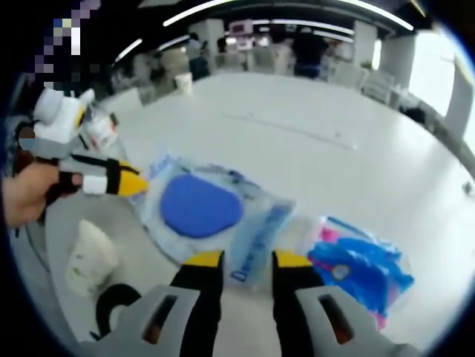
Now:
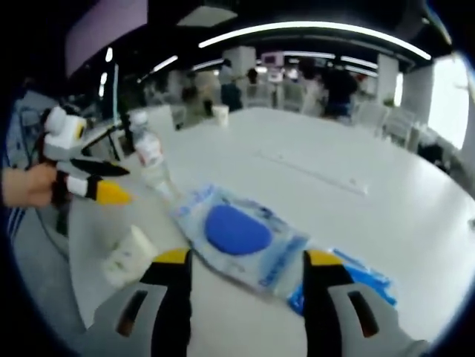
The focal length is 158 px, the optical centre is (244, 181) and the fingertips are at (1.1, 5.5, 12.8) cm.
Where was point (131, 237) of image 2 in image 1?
[80, 235]
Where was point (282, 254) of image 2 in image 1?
[260, 231]
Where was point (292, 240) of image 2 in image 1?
[272, 210]
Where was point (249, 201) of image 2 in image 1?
[214, 166]
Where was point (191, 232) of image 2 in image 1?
[146, 216]
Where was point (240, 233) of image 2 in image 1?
[202, 207]
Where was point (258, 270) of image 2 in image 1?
[230, 255]
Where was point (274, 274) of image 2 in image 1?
[252, 260]
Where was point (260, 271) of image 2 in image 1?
[232, 257]
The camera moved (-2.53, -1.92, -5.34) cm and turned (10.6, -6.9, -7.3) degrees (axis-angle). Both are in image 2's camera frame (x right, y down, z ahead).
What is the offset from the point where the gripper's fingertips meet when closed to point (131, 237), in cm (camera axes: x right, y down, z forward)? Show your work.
In image 1: (80, 235)
Lens distortion: too large to triangulate
Depth by eye ≈ 15.2 cm
Right of the camera ≈ -14.3 cm
Down from the camera ≈ 7.0 cm
From the fingertips = (right, down, depth) − fingertips = (-14.3, 7.0, 15.2) − (1.1, 5.5, 12.8) = (-15.4, 1.5, 2.4) cm
Is that point where the fingertips would close? no
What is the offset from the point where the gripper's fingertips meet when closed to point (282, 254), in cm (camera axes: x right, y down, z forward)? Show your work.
In image 1: (260, 231)
Lens distortion: too large to triangulate
Depth by eye ≈ 18.3 cm
Right of the camera ≈ 4.9 cm
Down from the camera ≈ 9.3 cm
From the fingertips = (right, down, depth) − fingertips = (4.9, 9.3, 18.3) − (1.1, 5.5, 12.8) = (3.8, 3.8, 5.5) cm
Is that point where the fingertips would close? no
